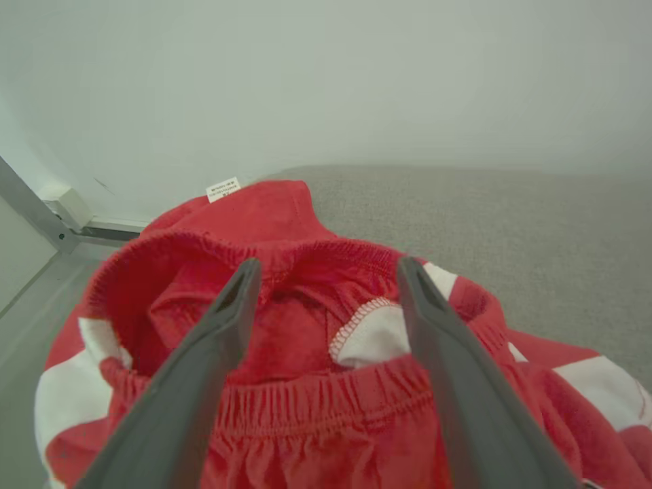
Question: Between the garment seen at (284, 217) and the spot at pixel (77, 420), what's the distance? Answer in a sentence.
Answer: The spot at pixel (77, 420) lies at a distance from the garment seen at (284, 217) of about 16.3 cm.

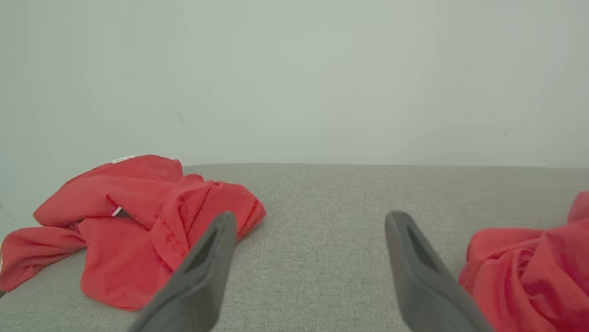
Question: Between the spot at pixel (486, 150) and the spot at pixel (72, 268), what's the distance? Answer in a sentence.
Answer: The spot at pixel (72, 268) lies at a distance from the spot at pixel (486, 150) of about 64.1 cm.

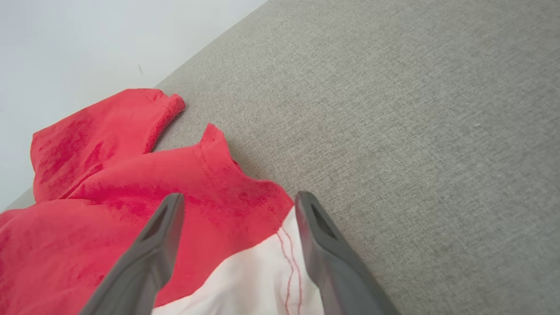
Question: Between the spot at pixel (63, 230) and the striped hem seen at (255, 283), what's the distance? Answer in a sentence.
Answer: The striped hem seen at (255, 283) lies at a distance from the spot at pixel (63, 230) of about 17.1 cm.

